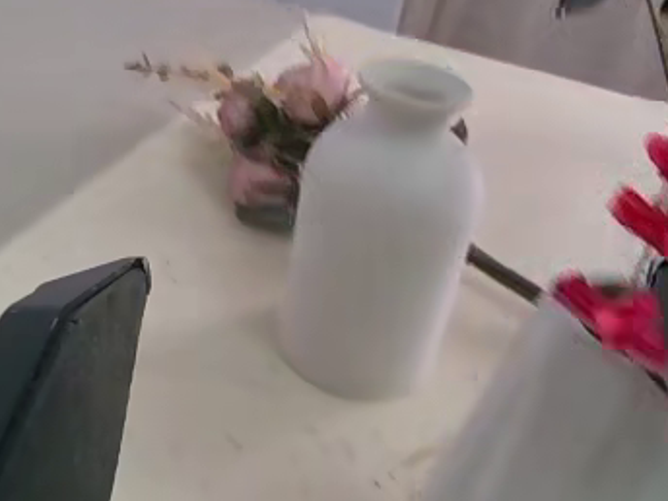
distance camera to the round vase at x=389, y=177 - 29 cm
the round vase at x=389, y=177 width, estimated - 7 cm
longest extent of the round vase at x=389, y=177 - 15 cm
